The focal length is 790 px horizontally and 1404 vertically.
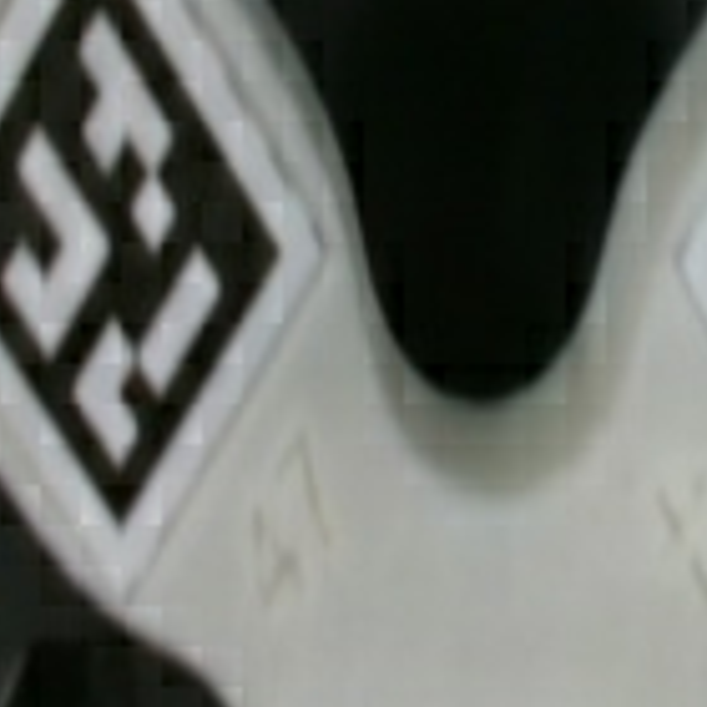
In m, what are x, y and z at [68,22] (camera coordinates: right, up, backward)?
(-0.020, 0.013, -0.056)

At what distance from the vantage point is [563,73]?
0.336ft

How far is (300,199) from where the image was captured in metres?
0.062

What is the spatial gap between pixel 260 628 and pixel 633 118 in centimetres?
6.5

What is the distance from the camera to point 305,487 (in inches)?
2.51

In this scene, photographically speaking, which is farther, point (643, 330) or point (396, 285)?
point (396, 285)

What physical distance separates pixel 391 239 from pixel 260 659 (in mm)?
47

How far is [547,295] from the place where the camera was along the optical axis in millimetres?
108

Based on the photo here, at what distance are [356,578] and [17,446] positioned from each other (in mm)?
26

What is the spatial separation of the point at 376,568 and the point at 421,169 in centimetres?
4.7

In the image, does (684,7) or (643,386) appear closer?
(643,386)

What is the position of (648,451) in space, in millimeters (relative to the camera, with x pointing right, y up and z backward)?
(24, -4, -63)

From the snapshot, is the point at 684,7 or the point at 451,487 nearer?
the point at 451,487

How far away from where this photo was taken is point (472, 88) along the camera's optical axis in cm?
10.3

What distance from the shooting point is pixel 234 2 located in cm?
6.3

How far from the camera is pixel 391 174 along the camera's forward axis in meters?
0.106

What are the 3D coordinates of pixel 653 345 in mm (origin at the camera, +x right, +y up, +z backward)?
(23, 0, -61)

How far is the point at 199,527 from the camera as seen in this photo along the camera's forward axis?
64 mm

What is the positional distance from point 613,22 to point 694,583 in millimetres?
50

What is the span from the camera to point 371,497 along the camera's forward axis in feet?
0.210

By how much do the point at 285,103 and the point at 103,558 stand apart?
0.024 m
